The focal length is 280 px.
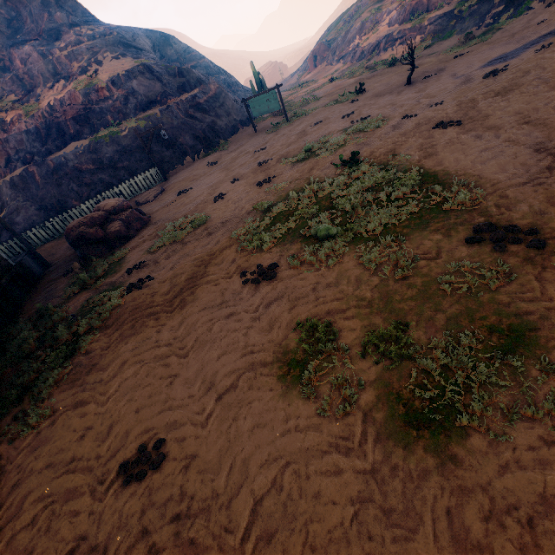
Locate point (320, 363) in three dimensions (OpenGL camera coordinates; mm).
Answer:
(566, -1137, -3658)

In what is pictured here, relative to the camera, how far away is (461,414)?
2670mm

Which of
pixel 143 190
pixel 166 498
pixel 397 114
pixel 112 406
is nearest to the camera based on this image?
pixel 166 498

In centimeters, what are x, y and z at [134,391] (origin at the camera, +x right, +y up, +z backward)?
(-230, -184, -447)

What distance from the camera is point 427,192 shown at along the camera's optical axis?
5965mm

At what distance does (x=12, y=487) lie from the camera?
381 centimetres

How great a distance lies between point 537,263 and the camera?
11.9 ft

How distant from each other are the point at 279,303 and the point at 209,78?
25908 millimetres

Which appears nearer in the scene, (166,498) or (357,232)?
(166,498)

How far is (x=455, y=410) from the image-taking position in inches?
107

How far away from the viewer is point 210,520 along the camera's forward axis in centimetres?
276

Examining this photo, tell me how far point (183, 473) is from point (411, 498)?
2.43 meters

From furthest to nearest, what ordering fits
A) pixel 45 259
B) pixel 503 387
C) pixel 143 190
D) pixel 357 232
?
pixel 143 190 → pixel 45 259 → pixel 357 232 → pixel 503 387

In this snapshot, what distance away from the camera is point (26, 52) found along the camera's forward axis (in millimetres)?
28031

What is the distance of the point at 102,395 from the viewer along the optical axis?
458cm

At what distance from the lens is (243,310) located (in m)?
5.12

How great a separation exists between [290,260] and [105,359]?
4012 mm

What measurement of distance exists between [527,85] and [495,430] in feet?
34.6

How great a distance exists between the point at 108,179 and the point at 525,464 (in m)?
21.6

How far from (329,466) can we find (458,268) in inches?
125

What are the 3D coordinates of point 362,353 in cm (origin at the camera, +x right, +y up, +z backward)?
(109, -96, -353)

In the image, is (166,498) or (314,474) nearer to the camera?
(314,474)
